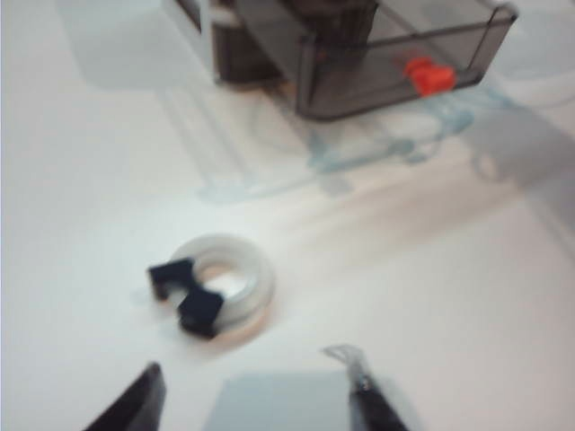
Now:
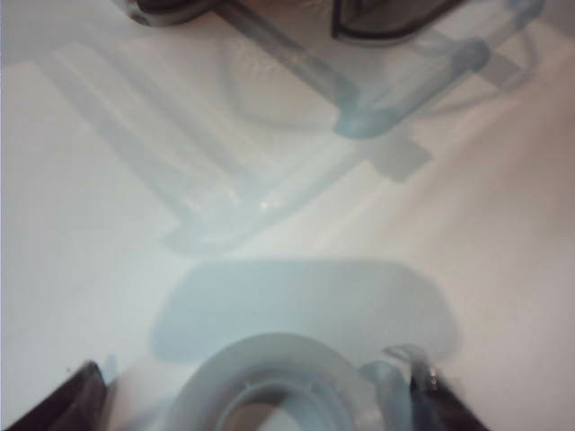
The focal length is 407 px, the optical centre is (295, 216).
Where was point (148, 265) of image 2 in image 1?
[184, 200]
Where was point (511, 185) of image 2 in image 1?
[391, 214]
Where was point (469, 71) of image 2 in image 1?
[397, 155]
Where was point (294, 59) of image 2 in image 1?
[297, 124]
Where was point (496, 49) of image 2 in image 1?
[418, 147]
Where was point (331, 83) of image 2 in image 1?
[313, 141]
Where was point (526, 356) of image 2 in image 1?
[361, 288]
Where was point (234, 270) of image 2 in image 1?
[226, 214]
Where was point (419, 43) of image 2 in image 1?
[373, 133]
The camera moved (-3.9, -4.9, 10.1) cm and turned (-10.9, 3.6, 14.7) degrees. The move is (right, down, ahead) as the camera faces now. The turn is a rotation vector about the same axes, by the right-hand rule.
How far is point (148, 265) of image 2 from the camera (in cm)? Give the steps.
Match in image 1: (184, 200)
Lens distortion: small
Corrected for the turn = (184, 200) rotated by (10.9, -3.6, -14.7) degrees = (143, 154)
Parallax in y = 154 − 265 = -111 px
Pixels from centre = 154 − 216 = -62 px
Depth = (focal length × move down − pixels from centre × move ahead) ÷ parallax = (407 × (-4.9) − (-62) × 10.1) ÷ (-111) = (-1994.3 − (-626.2)) ÷ (-111) = -1368.1 ÷ (-111) = 12.3 cm
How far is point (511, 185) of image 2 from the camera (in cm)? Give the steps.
Match in image 1: (391, 214)
Lens distortion: small
Corrected for the turn = (391, 214) rotated by (10.9, -3.6, -14.7) degrees = (353, 115)
Parallax in x = 353 − 511 = -158 px
Pixels from centre = 353 − 295 = 58 px
Depth = (focal length × move right − pixels from centre × move ahead) ÷ parallax = (407 × (-3.9) − 58 × 10.1) ÷ (-158) = (-1587.3 − 585.8) ÷ (-158) = -2173.1 ÷ (-158) = 13.8 cm
